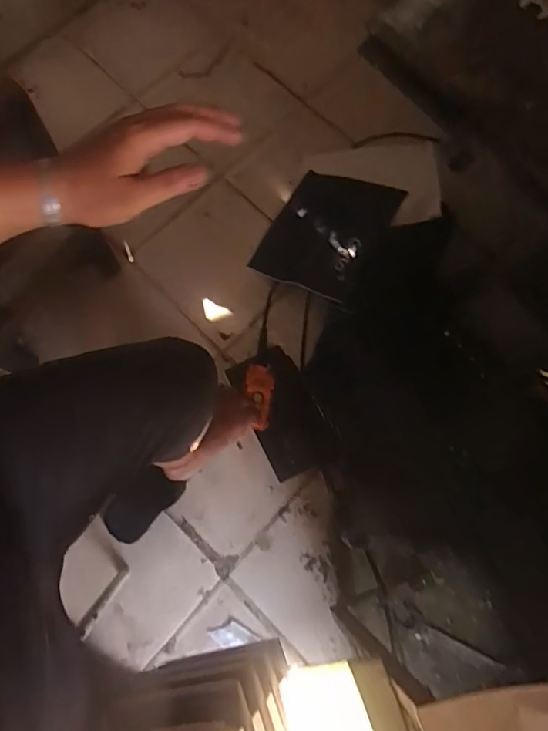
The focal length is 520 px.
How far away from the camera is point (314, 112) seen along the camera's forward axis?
46.16 inches

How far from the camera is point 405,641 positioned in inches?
30.53

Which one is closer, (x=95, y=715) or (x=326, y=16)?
(x=95, y=715)

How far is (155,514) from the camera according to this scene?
37.84 inches

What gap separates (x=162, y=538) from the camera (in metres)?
0.989

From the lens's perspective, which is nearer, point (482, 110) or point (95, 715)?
point (482, 110)

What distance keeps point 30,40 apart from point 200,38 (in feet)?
1.255

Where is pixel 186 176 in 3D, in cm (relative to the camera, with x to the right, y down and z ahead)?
(-6.8, -14.5, 37.1)

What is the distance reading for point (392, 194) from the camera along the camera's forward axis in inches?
40.56

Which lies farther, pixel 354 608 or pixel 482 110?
pixel 354 608

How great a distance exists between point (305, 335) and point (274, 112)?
536 millimetres

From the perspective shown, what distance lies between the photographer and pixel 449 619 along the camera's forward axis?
0.782m

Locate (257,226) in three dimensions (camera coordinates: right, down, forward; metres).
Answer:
(-0.042, -0.305, 1.080)

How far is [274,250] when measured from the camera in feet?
3.473

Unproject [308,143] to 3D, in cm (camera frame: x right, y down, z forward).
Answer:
(7.4, -51.2, 112.7)

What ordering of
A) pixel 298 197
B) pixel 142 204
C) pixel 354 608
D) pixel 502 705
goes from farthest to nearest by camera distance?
1. pixel 298 197
2. pixel 354 608
3. pixel 502 705
4. pixel 142 204

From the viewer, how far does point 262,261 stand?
106.1cm

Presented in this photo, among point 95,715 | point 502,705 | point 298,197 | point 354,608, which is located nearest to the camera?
point 502,705

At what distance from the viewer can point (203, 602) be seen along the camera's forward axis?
3.249 feet

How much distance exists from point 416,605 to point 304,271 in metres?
0.589

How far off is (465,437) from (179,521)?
53.5 centimetres

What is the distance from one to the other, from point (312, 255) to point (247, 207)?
0.189m

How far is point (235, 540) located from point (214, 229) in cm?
61.8
